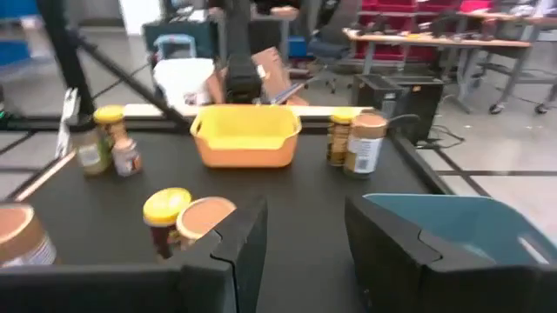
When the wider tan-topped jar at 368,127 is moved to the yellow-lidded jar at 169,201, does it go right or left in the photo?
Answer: Left.
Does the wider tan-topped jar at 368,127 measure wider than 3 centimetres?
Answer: Yes.
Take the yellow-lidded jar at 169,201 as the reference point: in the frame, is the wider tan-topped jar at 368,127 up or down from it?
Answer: Up.
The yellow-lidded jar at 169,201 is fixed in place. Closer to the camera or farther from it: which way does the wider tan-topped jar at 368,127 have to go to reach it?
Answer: Closer.
